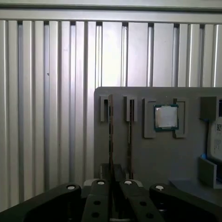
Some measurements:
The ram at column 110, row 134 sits 10.9 inches from the camera.
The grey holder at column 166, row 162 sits 11.3 inches from the camera.
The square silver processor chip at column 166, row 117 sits 10.7 inches from the camera.
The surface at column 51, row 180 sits 11.0 inches from the camera.
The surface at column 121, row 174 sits 5.4 inches from the camera.
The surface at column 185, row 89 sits 11.1 inches from the camera.
